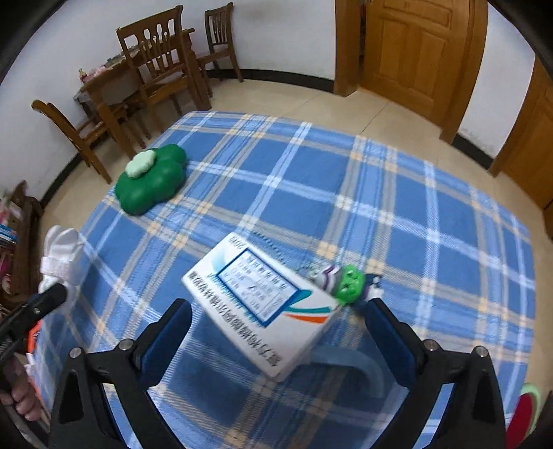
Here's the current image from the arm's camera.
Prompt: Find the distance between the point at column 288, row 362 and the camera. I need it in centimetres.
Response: That's 8.3 cm.

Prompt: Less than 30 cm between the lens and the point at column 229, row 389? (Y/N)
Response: Y

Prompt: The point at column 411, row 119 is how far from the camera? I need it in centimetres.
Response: It's about 115.8 cm away.

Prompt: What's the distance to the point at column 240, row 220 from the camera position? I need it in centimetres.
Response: Maybe 17.1 cm.

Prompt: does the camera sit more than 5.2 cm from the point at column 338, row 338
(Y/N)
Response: Y

